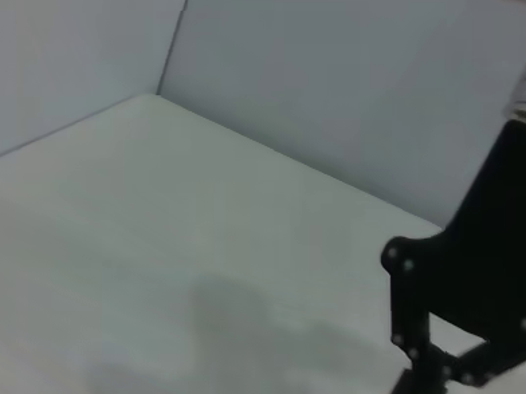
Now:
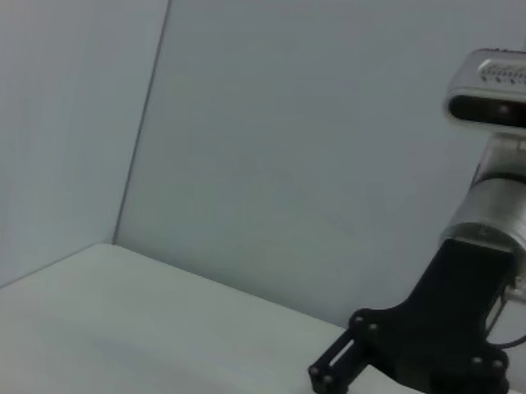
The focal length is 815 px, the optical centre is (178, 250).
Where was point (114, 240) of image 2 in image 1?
[159, 90]
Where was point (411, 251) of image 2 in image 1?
[477, 129]
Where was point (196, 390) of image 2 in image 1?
[241, 263]
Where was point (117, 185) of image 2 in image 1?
[167, 31]
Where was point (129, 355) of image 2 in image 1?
[174, 221]
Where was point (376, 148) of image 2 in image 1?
[457, 11]
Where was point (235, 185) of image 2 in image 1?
[295, 41]
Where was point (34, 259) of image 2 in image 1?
[77, 108]
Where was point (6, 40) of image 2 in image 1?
out of view
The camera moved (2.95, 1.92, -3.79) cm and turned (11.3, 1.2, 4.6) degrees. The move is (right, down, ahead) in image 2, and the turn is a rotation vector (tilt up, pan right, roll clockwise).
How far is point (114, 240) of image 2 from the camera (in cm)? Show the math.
In image 1: (159, 90)
Lens distortion: small
Corrected for the turn = (159, 90) rotated by (-11.3, -1.2, -4.6) degrees = (136, 255)
Parallax in x = 136 - 114 = 22 px
Pixels from centre = 136 - 178 = -42 px
Depth = (focal length * move right - pixels from centre * move ahead) / parallax = (815 * 2.95 - (-42) * (-3.79)) / 22 = (2404.25 - 159.18) / 22 = 2245.07 / 22 = 102.0 cm
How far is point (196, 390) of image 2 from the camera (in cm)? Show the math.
In image 1: (241, 263)
Lens distortion: small
Corrected for the turn = (241, 263) rotated by (-11.3, -1.2, -4.6) degrees = (232, 422)
Parallax in x = 232 - 196 = 36 px
Pixels from centre = 232 - 178 = 54 px
Depth = (focal length * move right - pixels from centre * move ahead) / parallax = (815 * 2.95 - 54 * (-3.79)) / 36 = (2404.25 - (-204.66)) / 36 = 2608.91 / 36 = 72.5 cm
